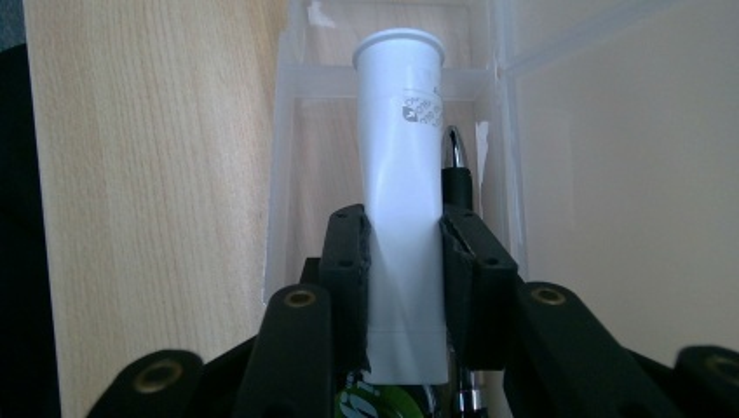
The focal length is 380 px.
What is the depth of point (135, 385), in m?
0.054
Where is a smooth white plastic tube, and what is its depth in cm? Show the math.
Location: (398, 56)
Opposite edges: (398, 30), (402, 383)
Size in the image = √((402 - 398)² + (383 - 30)²) = 353 px
Physical size ≈ 8.7 cm
Distance = focal length · physical size / size in the image = 380 · 8.7 / 353 = 9.4 cm
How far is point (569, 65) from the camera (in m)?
0.147
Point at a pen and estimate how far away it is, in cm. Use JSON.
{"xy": [471, 394], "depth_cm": 9.4}
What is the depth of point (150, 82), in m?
0.140
